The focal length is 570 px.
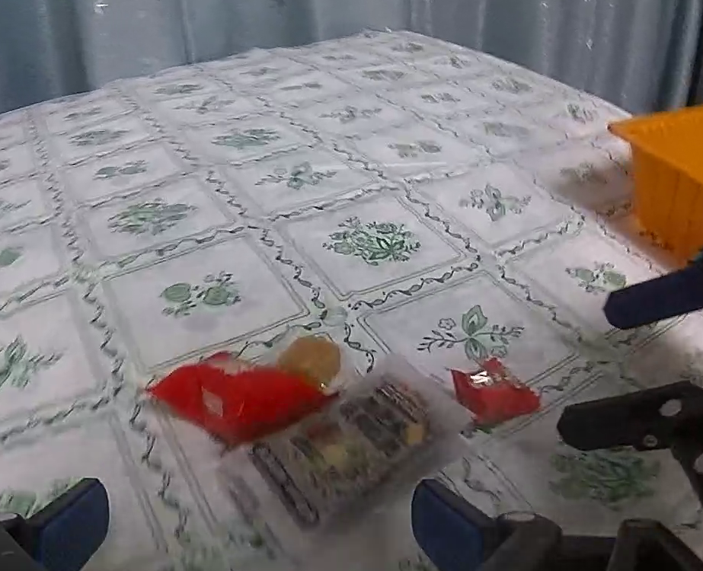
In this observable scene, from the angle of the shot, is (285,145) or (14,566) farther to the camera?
(285,145)

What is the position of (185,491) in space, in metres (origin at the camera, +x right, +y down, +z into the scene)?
(-0.059, 0.074, 0.189)

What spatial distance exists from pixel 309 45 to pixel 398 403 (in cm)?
61.1

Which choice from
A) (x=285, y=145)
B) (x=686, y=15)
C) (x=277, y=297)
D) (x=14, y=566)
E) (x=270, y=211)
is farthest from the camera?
(x=686, y=15)

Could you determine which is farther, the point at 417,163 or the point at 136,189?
the point at 417,163

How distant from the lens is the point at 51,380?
0.740 feet

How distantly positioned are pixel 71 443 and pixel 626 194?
397 millimetres

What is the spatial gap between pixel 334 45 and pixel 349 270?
1.617 feet

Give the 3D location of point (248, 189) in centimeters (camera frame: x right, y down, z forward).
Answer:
(-6.5, -6.2, 36.2)

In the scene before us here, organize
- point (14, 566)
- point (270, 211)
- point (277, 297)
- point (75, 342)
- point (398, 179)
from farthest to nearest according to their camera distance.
1. point (398, 179)
2. point (270, 211)
3. point (277, 297)
4. point (75, 342)
5. point (14, 566)

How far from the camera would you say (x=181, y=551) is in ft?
0.556

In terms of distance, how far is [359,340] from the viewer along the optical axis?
10.10 inches

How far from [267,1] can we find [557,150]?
48.5 cm

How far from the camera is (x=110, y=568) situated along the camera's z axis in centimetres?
16.1

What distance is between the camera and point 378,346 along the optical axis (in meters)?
0.255

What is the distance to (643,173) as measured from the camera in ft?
1.072

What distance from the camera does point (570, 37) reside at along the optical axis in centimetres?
112.8

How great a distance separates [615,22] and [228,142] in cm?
112.4

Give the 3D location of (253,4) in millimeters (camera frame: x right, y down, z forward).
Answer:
(-120, -391, 712)

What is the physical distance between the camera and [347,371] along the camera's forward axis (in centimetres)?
24.1

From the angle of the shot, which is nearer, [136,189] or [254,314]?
[254,314]

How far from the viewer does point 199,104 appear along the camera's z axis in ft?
1.624

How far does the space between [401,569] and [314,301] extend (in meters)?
0.140
